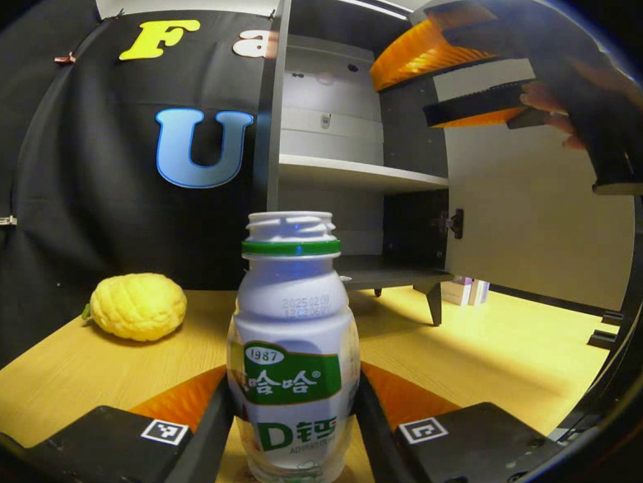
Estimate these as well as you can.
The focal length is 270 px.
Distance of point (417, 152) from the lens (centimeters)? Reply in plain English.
The estimated depth of point (417, 152) from the camera is 59 cm.
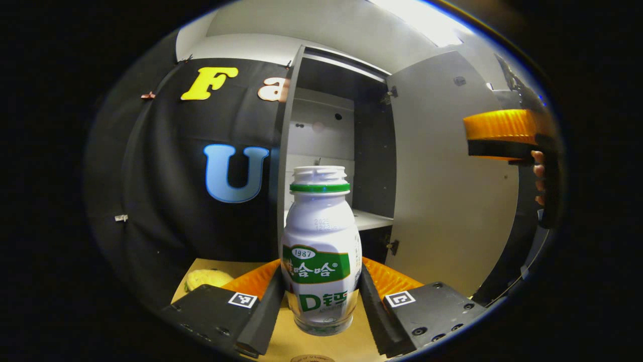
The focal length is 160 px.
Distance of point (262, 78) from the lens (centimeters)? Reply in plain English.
The estimated depth of point (262, 78) from the camera is 75 cm.
